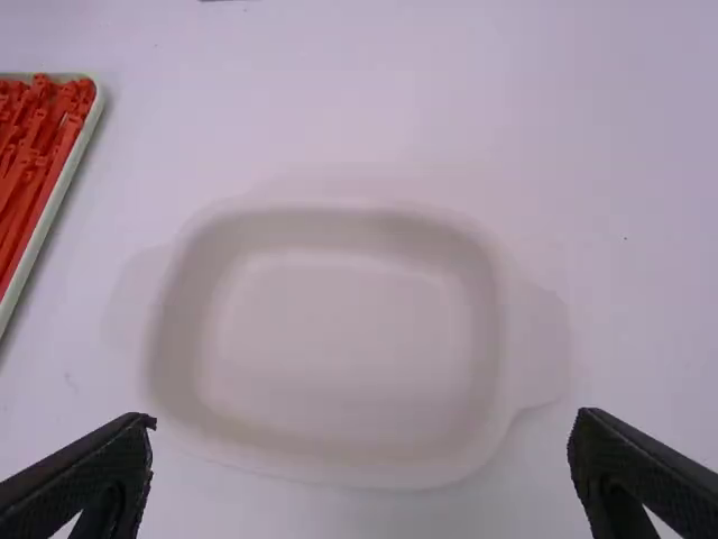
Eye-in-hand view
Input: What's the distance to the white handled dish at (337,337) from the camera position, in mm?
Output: 258 mm or so.
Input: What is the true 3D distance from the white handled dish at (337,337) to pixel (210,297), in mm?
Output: ~82 mm
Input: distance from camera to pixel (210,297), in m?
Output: Looks like 0.269 m.
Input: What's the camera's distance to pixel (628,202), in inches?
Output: It's roughly 10.7 in from the lens.
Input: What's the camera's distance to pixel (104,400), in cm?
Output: Roughly 26.2 cm from the viewpoint.
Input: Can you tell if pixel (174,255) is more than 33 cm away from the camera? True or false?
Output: false
